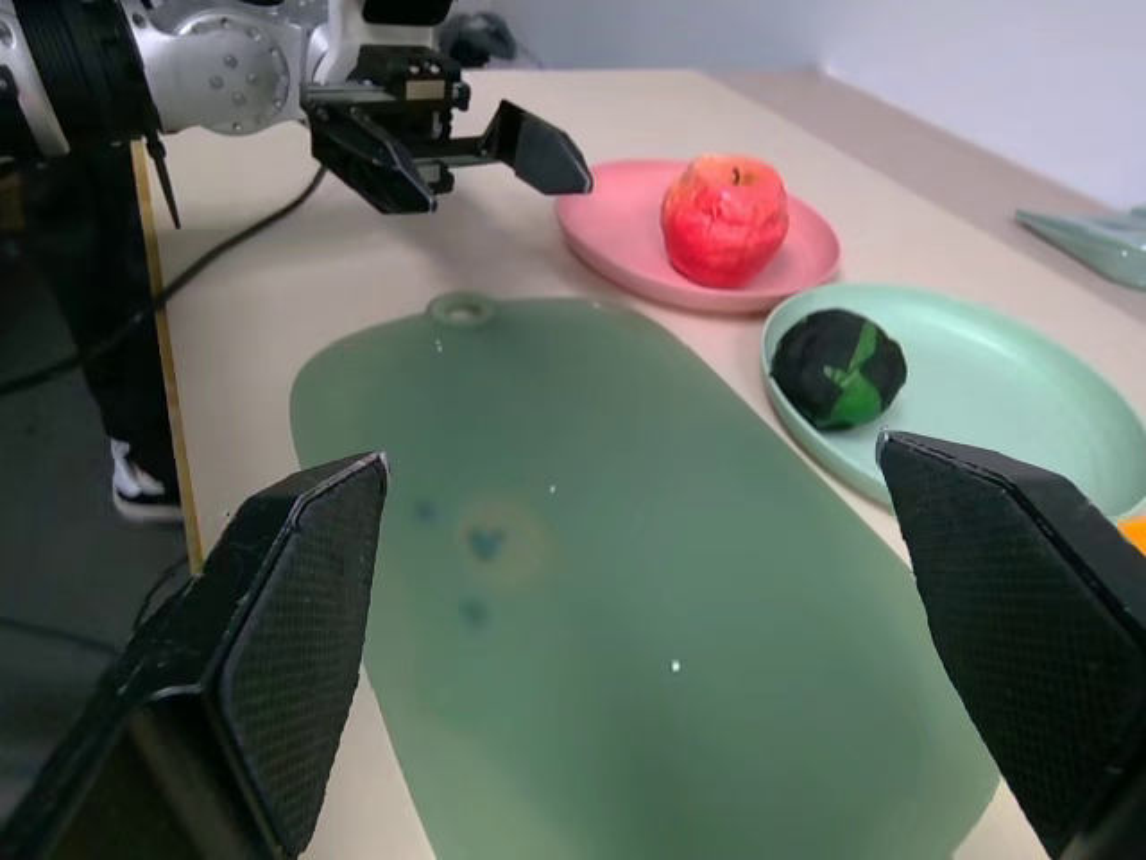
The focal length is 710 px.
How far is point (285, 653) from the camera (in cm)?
6.6
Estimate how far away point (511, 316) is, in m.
0.391
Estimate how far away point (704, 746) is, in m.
0.225
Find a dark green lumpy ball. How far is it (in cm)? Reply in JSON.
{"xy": [837, 366], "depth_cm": 32.2}
